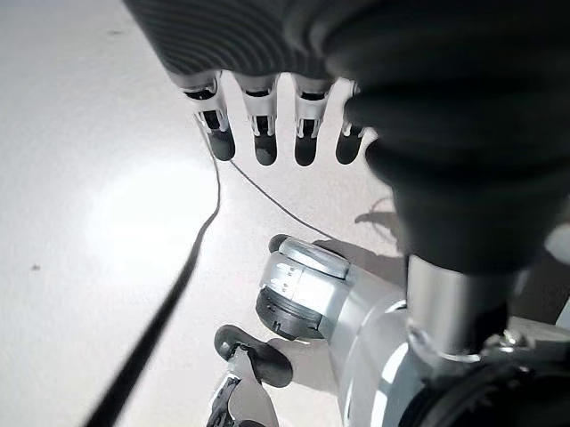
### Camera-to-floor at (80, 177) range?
637 mm.

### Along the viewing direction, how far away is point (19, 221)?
628 mm.

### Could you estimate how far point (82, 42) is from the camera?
651 mm.

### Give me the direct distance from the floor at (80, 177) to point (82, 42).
320 mm.

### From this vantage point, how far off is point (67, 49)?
649 mm.

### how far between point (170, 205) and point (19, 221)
336 mm.

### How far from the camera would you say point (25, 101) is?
639 mm.

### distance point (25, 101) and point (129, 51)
266 mm.

